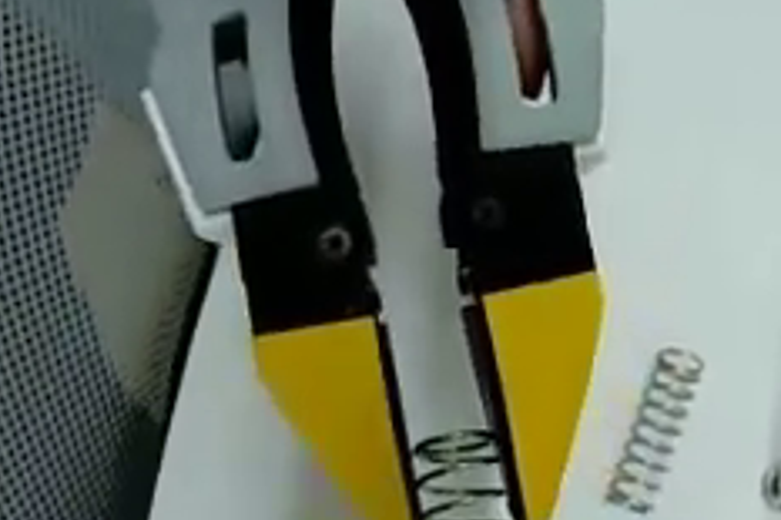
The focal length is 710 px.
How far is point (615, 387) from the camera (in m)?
0.224
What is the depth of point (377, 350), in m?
0.118
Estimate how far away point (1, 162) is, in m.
0.172
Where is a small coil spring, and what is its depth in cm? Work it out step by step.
Pixel: (675, 374)
Edges: (627, 509), (684, 351)
Size in the image = √((684 − 627)² + (509 − 351)²) = 168 px
Real size ≈ 5.4 cm
Distance from the camera = focal length × real size / size in the image = 710 × 5.4 / 168 = 22.8 cm
